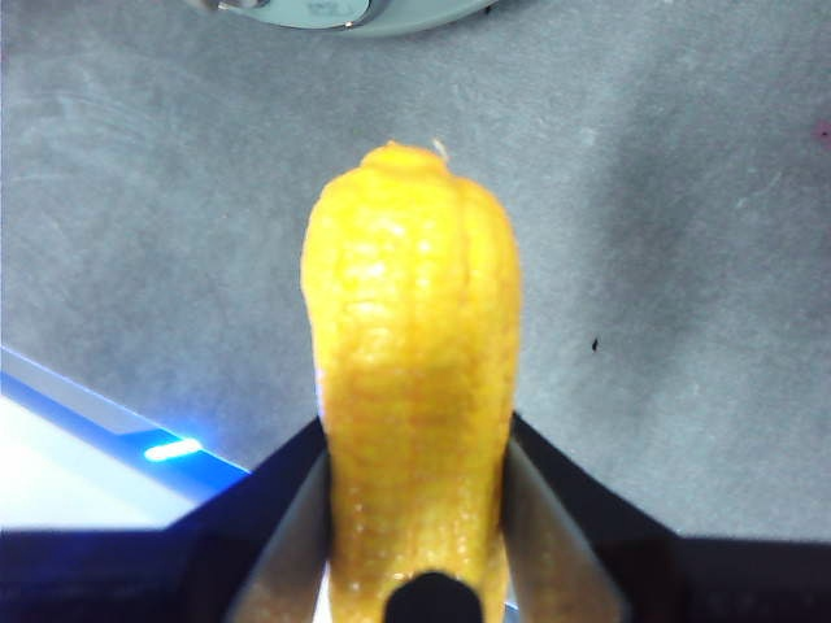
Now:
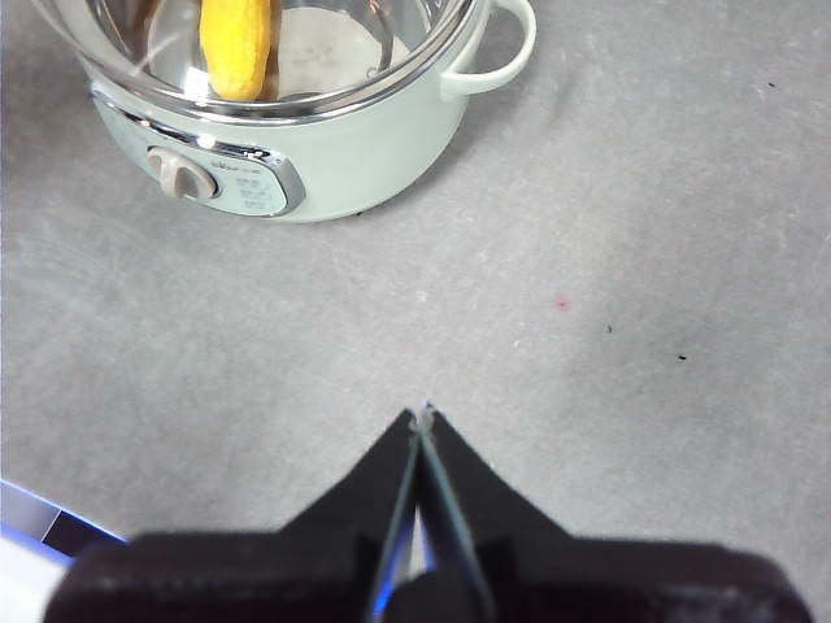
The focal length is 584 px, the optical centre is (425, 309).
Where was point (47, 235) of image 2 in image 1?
[90, 90]
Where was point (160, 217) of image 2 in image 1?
[217, 49]
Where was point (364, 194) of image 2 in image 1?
out of view
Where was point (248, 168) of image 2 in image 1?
out of view
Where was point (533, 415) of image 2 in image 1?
[764, 314]
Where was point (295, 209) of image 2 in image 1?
[383, 12]
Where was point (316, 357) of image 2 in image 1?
hidden
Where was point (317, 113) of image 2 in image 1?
out of view
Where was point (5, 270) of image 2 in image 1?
[52, 141]
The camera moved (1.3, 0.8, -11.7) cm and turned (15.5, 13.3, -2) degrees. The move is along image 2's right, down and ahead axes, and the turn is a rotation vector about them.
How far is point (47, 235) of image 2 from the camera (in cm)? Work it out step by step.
In image 1: (90, 90)
Lens distortion: small
With the camera's turn undone = (90, 90) rotated by (-15.5, -13.3, 2) degrees = (-81, 221)
Parallax in x = -81 - 47 = -128 px
Pixels from centre = -81 - 425 = -506 px
Depth = (focal length * move right - pixels from centre * move ahead) / parallax = (584 * 1.3 - (-506) * (-11.7)) / (-128) = (759.2 - 5920.2) / (-128) = -5161 / (-128) = 40.3 cm
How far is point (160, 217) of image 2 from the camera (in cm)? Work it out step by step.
In image 1: (217, 49)
Lens distortion: small
With the camera's turn undone = (217, 49) rotated by (-15.5, -13.3, 2) degrees = (80, 195)
Parallax in x = 80 - 160 = -80 px
Pixels from centre = 80 - 425 = -345 px
Depth = (focal length * move right - pixels from centre * move ahead) / parallax = (584 * 1.3 - (-345) * (-11.7)) / (-80) = (759.2 - 4036.5) / (-80) = -3277.3 / (-80) = 41.0 cm
